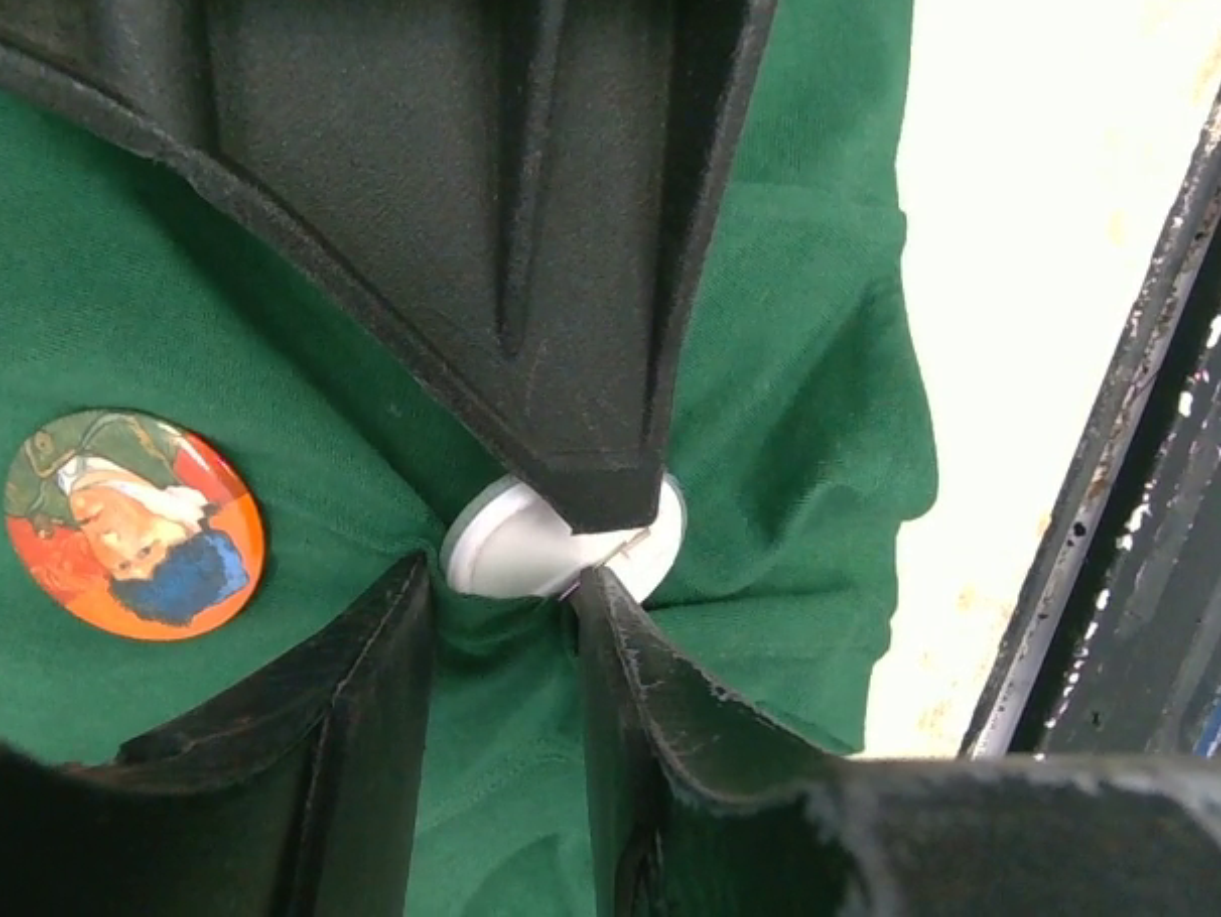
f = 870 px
- In the camera's image, would moving the silver disc straight to the right head it toward the colourful brooch?
- No.
- Starting at the silver disc in the picture, which direction, left or right, leads horizontally to the colourful brooch?
- Left.
